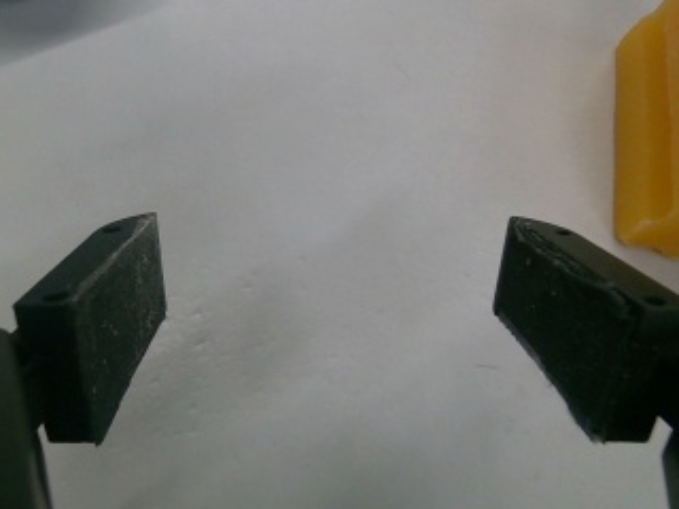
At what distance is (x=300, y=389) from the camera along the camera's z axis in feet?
0.440

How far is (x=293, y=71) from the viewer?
0.180 m

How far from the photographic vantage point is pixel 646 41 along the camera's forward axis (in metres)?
0.197

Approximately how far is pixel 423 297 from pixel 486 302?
0.072 feet

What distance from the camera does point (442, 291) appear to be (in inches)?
6.12

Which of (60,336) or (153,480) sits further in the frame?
(153,480)

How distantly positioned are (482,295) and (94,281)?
0.122 metres

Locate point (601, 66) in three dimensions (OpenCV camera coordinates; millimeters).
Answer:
(115, -83, 212)

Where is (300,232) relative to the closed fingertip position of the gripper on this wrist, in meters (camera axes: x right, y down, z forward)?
(-0.009, -0.003, 0.046)

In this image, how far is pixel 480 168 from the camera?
0.584 feet

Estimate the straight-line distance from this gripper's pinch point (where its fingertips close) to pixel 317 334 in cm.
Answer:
4.5

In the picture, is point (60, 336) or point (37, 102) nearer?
point (60, 336)

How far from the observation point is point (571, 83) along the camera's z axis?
20.5cm

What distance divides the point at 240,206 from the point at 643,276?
0.112m

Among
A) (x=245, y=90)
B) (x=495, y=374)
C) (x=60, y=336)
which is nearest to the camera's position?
(x=60, y=336)

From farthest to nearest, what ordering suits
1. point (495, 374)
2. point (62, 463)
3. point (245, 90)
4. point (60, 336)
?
point (245, 90), point (495, 374), point (62, 463), point (60, 336)

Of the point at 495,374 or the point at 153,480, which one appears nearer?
the point at 153,480

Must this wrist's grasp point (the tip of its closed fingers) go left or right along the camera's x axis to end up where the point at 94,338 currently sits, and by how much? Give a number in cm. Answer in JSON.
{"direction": "left", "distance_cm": 3.6}

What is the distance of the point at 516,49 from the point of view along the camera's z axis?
0.679 feet

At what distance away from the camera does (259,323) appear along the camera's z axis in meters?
0.139

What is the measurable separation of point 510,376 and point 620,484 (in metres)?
0.043

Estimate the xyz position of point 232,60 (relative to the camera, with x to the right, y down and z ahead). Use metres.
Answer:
(-0.042, -0.076, 0.176)

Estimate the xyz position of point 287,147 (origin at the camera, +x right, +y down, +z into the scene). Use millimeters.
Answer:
(-19, -39, 166)

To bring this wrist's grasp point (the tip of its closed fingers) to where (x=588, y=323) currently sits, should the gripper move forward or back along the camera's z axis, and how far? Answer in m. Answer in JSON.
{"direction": "back", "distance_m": 0.027}

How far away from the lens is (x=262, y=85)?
0.174 metres

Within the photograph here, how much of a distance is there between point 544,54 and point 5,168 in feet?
0.717

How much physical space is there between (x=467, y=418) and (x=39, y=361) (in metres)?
0.116
